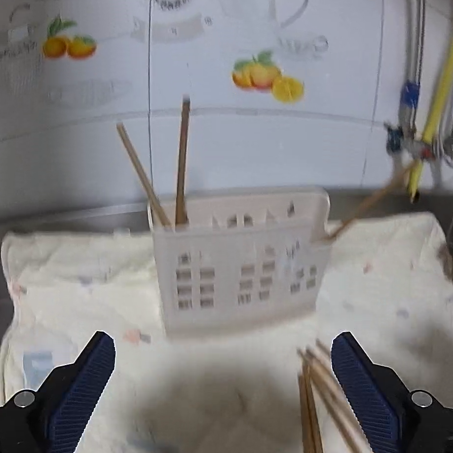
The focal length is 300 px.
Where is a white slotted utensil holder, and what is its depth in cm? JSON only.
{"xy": [240, 270], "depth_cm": 29.0}
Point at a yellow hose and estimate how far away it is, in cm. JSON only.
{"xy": [450, 63], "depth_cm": 30.8}
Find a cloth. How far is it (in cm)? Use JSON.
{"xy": [101, 289], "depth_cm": 36.5}
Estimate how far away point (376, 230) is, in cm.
46.8
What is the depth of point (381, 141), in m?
0.422
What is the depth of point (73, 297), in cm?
34.9
